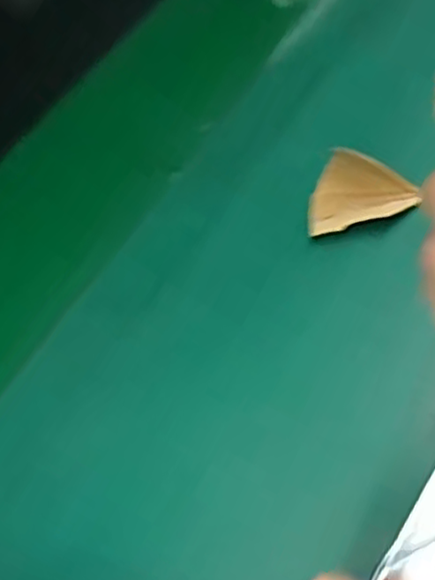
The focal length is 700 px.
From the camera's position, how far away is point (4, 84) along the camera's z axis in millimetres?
1983

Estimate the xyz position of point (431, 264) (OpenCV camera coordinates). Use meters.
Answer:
(0.065, -0.008, 0.204)

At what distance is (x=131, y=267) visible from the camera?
0.465 metres

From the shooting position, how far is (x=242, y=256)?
43.9 centimetres

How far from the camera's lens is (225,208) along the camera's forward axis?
1.507ft

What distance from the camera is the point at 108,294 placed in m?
0.460

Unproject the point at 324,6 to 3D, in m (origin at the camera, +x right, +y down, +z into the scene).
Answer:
(0.079, -0.210, 0.498)

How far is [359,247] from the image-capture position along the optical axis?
0.398 m

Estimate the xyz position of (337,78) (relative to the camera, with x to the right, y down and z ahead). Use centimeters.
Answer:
(9.2, -16.4, 52.0)

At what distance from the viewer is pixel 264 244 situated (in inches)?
17.19

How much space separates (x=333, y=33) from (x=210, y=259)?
0.206 metres

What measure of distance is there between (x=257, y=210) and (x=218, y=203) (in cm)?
2.8

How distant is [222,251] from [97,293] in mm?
85

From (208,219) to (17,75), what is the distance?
169.4 centimetres

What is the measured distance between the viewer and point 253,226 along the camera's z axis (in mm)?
447

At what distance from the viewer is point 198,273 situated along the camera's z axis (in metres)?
0.445
